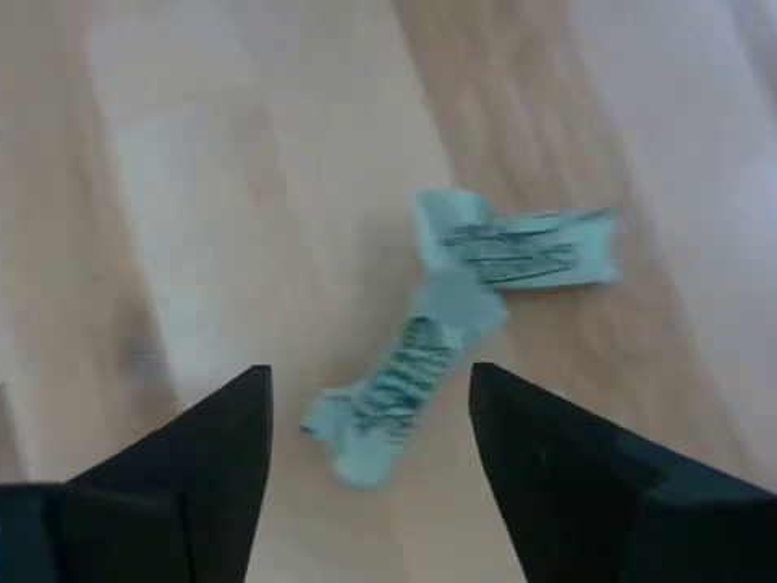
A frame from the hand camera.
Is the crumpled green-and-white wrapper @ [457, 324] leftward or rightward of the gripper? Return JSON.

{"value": "right"}

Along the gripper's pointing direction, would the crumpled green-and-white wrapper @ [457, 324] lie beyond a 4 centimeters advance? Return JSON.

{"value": false}

